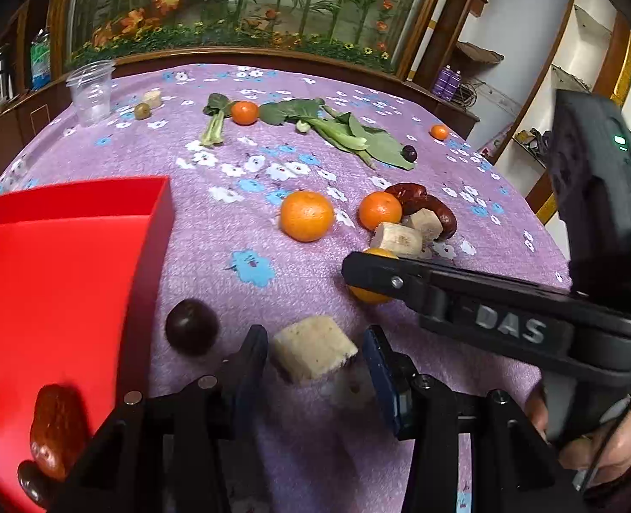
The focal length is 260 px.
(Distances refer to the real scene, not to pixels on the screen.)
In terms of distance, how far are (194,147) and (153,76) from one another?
0.352 metres

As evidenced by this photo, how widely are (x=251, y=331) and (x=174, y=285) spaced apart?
59 millimetres

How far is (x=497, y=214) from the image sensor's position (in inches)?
12.24

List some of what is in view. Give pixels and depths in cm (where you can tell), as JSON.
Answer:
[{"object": "dark round fruit", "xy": [191, 327], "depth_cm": 10.4}, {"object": "pale cut chunk", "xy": [312, 353], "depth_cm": 10.6}, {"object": "red tray", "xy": [159, 215], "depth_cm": 13.0}, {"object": "red date", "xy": [57, 429]}]

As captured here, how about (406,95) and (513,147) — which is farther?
(406,95)

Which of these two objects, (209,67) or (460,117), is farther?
(460,117)

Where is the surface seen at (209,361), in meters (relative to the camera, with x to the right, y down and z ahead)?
(-0.052, 0.051, 0.113)

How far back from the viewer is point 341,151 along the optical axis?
0.282m

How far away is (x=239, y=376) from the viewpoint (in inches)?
3.10

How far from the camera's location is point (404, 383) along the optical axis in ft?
0.246

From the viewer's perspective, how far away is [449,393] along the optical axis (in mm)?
66

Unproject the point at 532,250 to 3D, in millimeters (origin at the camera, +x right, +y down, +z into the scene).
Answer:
(317, -11, 284)

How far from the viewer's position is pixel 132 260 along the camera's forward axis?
5.24 inches

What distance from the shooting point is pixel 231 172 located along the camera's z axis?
210 millimetres

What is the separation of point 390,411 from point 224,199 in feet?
0.565

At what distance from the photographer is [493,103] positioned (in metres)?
1.162

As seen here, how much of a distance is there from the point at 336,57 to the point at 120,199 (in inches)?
52.37

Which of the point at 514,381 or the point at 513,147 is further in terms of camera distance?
the point at 513,147
